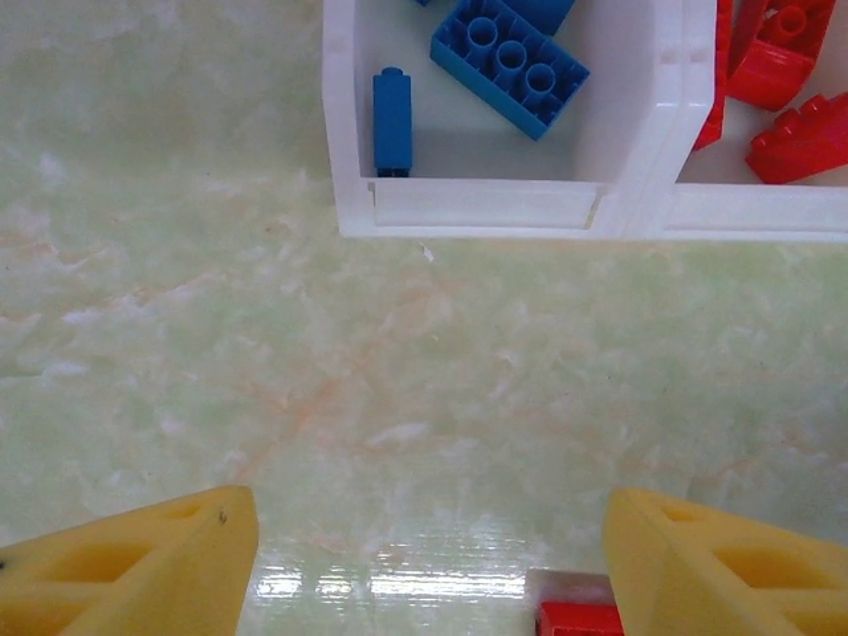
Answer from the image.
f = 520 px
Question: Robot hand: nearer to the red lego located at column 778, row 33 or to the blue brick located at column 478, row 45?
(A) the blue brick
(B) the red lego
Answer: (A) the blue brick

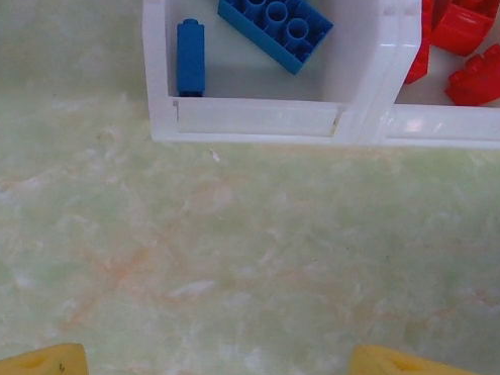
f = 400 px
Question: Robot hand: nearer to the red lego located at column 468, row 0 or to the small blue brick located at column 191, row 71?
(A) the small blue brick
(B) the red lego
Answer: (A) the small blue brick

